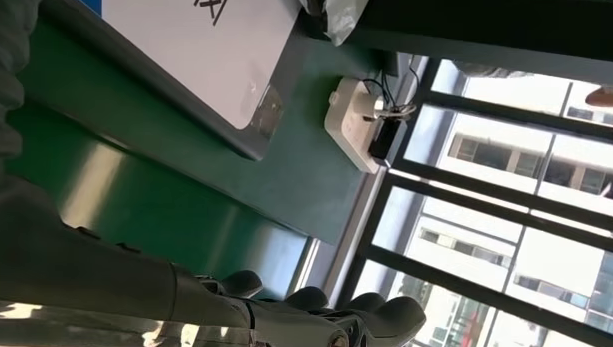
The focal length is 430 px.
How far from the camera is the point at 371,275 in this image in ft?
9.958

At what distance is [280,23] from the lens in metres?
0.435

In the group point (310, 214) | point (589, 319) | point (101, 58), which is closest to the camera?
point (101, 58)

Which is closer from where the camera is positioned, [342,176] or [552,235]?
[342,176]

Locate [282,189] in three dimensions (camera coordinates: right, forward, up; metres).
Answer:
(-0.033, 0.589, -0.022)

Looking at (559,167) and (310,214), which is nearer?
(310,214)

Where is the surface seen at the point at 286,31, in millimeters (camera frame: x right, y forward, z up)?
(-21, 448, 146)

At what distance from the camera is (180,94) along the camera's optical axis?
344 mm

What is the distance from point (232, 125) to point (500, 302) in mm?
2701

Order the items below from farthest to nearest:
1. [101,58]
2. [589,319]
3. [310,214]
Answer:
[589,319] → [310,214] → [101,58]

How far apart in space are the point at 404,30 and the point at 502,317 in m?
2.665

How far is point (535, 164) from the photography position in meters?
2.812

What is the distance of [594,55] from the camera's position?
0.347 meters

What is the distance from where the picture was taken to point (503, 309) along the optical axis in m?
2.617

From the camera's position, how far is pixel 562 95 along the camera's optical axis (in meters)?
2.862

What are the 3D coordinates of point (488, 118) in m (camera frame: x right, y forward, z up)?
(1.275, 3.020, 0.384)

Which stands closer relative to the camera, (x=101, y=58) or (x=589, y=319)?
(x=101, y=58)

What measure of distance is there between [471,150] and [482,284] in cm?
92.2

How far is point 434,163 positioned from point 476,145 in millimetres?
310

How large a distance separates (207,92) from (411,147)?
294.2cm

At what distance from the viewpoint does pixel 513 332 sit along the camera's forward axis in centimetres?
256.7

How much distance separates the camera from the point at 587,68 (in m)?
0.362

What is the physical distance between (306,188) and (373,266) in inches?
99.58
